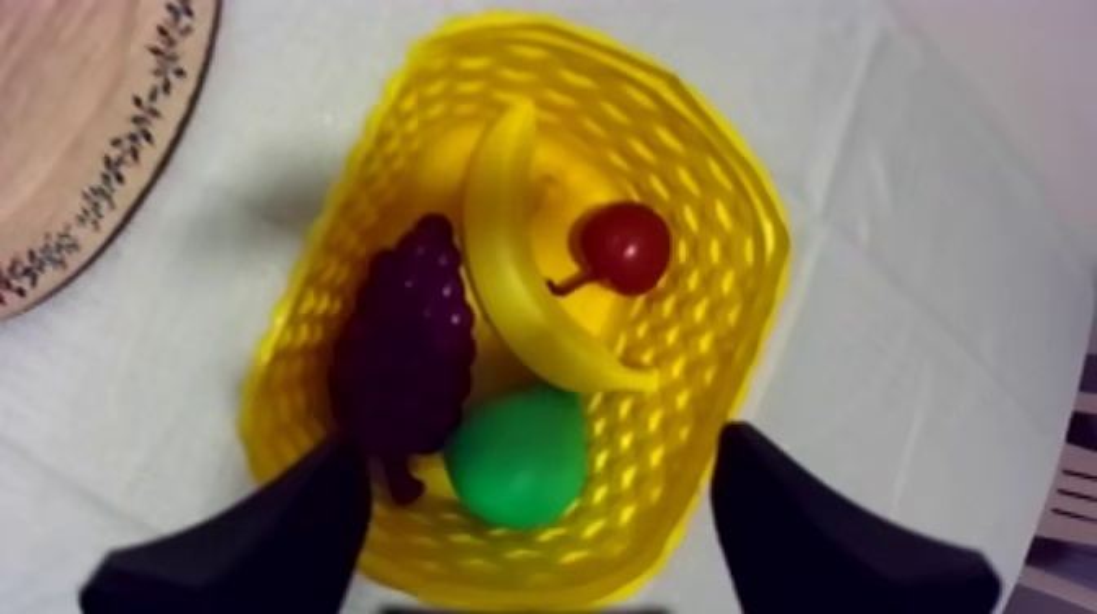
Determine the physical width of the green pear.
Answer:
About 6.4 cm
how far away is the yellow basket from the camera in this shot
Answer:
About 26.5 cm
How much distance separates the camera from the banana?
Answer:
About 28.8 cm
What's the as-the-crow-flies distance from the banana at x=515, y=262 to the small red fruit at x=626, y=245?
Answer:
About 5.3 cm
